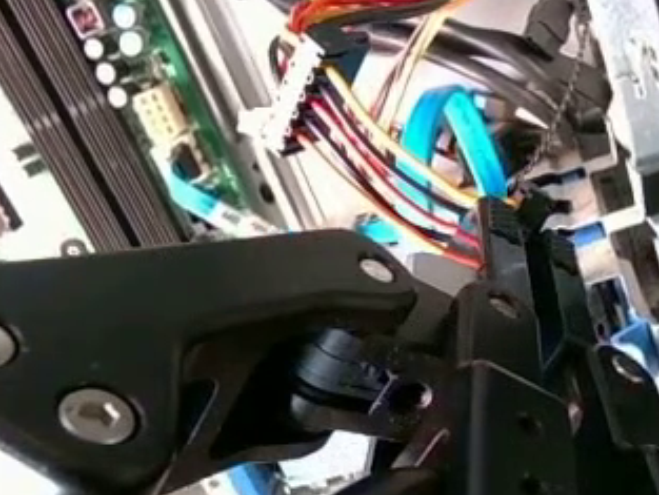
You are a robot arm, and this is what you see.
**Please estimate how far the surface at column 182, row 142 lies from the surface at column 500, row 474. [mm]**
277 mm.

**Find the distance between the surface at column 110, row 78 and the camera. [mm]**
335 mm.

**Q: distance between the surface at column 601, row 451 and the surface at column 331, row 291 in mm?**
42 mm.

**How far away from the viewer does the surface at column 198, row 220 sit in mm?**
354 mm.

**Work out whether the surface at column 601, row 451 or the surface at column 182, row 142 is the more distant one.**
The surface at column 182, row 142.

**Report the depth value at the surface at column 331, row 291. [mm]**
106 mm.

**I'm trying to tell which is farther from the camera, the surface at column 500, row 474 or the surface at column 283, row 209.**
The surface at column 283, row 209.

